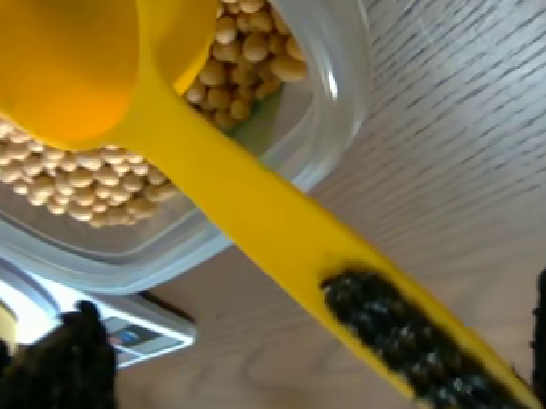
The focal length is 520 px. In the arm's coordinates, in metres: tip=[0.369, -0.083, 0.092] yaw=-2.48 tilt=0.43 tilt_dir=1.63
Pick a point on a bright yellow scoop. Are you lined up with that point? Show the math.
Bright yellow scoop: at (70, 8)
Going straight down, the gripper lands at: (388, 36)
Gap right in the image ≈ -0.067 m
Gap up in the image ≈ 0.031 m
Image right, in the arm's axes = (cos(yaw), sin(yaw)) = (cos(-2.48), sin(-2.48)) = (-0.789, -0.614)
Image up, in the arm's axes = (-sin(yaw), cos(yaw)) = (0.614, -0.789)
Move = gap right × image right + gap up × image up = -0.067 × (-0.789, -0.614) + 0.031 × (0.614, -0.789) = (0.072, 0.017) m
Goal = tip + move = (0.369, -0.083) + (0.072, 0.017) = (0.441, -0.066) m
Length of the move = √(0.072² + 0.017²) = 0.074 m
Lined up (within 0.02 m)? 0.074 ≥ 0.02, so no
